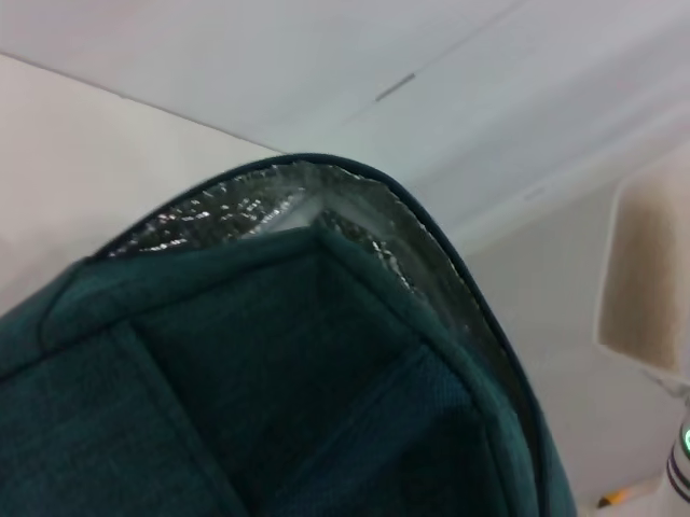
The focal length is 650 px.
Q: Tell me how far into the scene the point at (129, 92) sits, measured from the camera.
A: 17.9 inches
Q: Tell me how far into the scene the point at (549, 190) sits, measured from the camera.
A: 51.3 inches
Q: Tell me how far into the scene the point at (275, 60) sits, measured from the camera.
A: 19.3 inches
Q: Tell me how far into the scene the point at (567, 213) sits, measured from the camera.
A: 61.7 inches
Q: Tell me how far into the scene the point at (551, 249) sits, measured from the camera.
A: 62.3 inches
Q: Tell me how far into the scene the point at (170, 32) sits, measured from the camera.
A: 16.3 inches
